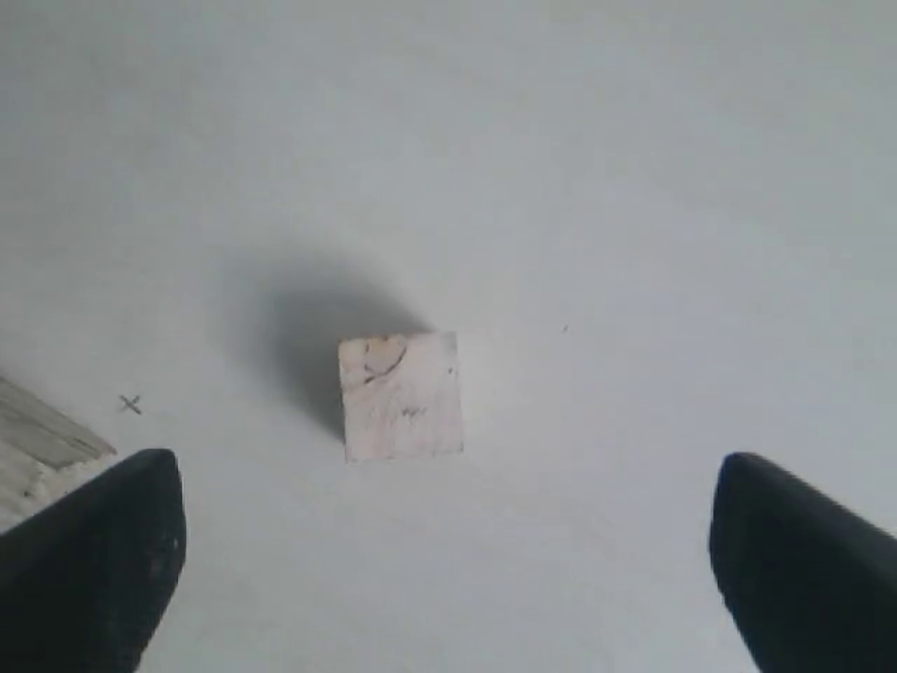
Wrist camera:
Q: am I lined up on the smallest cube to within 0.6 inches
Yes or no?
A: No.
Q: If the gripper moves 6.2 inches in the direction it points, is it still short of the smallest cube, or not? Yes or no?
A: No.
